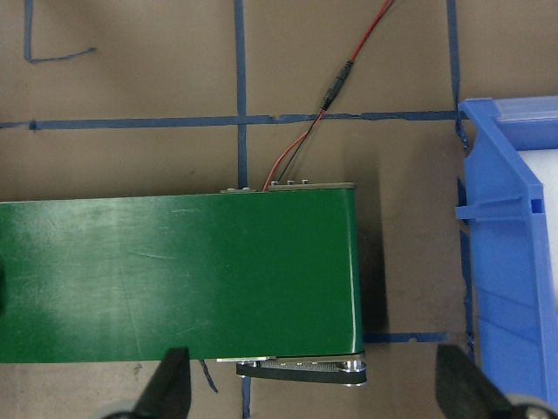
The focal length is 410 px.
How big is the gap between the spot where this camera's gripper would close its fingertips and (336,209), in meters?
0.223

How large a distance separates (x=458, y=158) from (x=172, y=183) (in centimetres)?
31.5

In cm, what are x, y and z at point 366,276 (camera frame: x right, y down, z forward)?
(9.2, 7.2, 43.7)

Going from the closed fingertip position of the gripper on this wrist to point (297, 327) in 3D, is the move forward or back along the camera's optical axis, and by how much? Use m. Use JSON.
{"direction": "forward", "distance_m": 0.207}

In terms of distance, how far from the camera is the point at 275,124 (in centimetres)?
44.9

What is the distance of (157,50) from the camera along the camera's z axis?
1.497 feet

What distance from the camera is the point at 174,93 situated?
0.453 m

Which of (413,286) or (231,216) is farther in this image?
(413,286)

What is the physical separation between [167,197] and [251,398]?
0.767 feet

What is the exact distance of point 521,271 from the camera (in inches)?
12.94

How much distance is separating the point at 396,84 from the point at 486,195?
15.8 cm

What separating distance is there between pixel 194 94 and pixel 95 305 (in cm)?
24.2

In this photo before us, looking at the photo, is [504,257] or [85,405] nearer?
[504,257]

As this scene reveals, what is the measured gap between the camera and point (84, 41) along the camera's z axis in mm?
459

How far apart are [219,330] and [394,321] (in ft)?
0.623

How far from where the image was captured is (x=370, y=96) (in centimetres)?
44.8

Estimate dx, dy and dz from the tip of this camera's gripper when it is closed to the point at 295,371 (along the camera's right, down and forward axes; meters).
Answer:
(0.001, 0.092, 0.214)

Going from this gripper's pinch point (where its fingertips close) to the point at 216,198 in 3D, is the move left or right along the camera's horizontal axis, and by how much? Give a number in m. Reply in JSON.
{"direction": "left", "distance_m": 0.071}

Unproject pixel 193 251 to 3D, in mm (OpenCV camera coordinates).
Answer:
(-80, 39, 375)

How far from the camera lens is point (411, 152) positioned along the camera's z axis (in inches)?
17.45

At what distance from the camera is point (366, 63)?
17.69 inches

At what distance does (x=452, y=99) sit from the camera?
1.461 ft

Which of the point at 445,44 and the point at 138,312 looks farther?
the point at 445,44

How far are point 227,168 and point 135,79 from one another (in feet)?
0.477

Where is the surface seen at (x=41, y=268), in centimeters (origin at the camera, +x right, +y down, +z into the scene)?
(-22.4, 5.5, 37.8)
